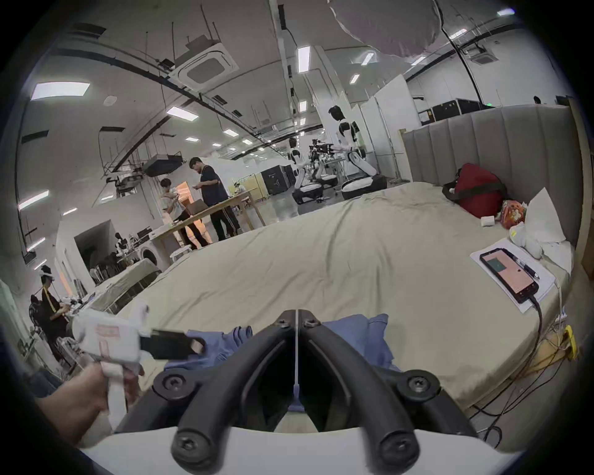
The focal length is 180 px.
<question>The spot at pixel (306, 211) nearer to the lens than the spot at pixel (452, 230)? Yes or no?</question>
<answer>no</answer>
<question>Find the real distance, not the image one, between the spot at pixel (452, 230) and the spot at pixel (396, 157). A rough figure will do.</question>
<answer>3105 millimeters</answer>
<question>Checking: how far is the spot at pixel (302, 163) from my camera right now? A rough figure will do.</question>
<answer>3702 millimeters</answer>
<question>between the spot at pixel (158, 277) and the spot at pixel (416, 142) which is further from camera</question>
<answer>the spot at pixel (158, 277)</answer>
